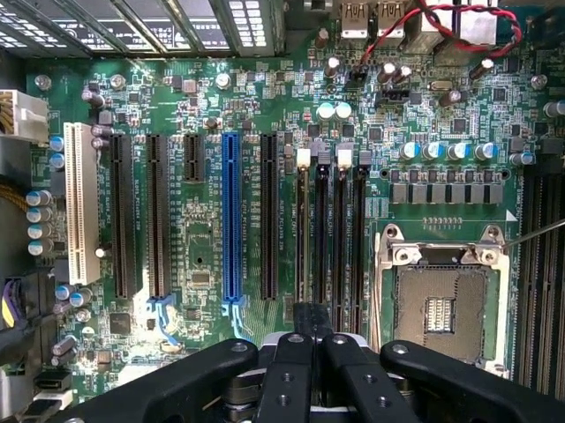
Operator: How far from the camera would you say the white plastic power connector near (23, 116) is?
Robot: 17 centimeters
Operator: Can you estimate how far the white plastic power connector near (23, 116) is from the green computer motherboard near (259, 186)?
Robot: 12 centimeters
